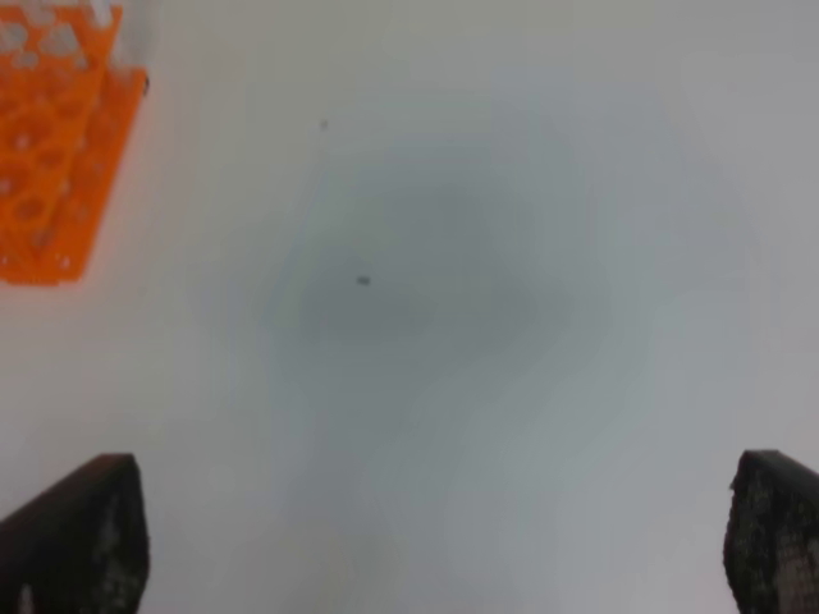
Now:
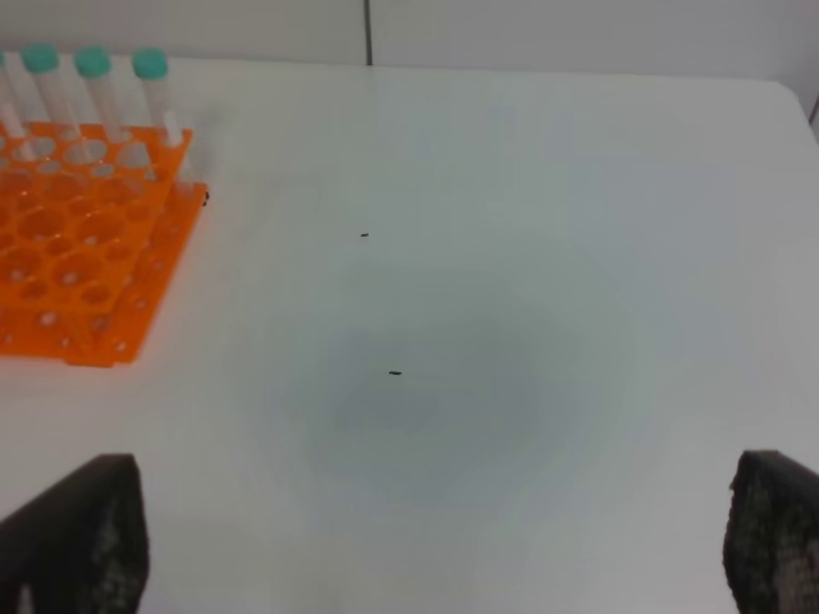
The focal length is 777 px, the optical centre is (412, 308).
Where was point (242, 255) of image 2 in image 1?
[192, 149]
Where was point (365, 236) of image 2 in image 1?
[327, 121]
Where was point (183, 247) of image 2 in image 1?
[126, 143]
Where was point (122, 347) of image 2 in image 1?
[66, 262]
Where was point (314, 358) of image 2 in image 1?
[279, 264]
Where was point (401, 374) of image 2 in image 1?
[374, 277]
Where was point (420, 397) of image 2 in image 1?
[396, 301]
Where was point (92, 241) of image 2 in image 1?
[22, 144]
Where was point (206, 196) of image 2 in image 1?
[146, 82]
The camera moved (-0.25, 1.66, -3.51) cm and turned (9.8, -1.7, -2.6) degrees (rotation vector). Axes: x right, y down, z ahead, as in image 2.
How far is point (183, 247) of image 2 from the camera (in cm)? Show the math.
Match in image 1: (126, 143)
Lens distortion: small
With the camera's turn undone = (126, 143) rotated by (-9.8, 1.7, 2.6) degrees = (163, 267)
Shift in x = 163 - 183 = -20 px
Pixels from centre = 163 - 412 = -249 px
Depth = (focal length * move right - pixels from centre * move ahead) / shift = (777 * (-0.25) - (-249) * (-3.51)) / (-20) = (-194.25 - 873.99) / (-20) = -1068.24 / (-20) = 53.4 cm
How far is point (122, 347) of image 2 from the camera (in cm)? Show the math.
Match in image 1: (66, 262)
Lens distortion: small
With the camera's turn undone = (66, 262) rotated by (-9.8, 1.7, 2.6) degrees = (92, 380)
Shift in y = 380 - 347 = 33 px
Pixels from centre = 380 - 308 = 72 px
Depth = (focal length * move down - pixels from centre * move ahead) / shift = (777 * 1.66 - 72 * (-3.51)) / 33 = (1289.82 - (-252.72)) / 33 = 1542.54 / 33 = 46.7 cm
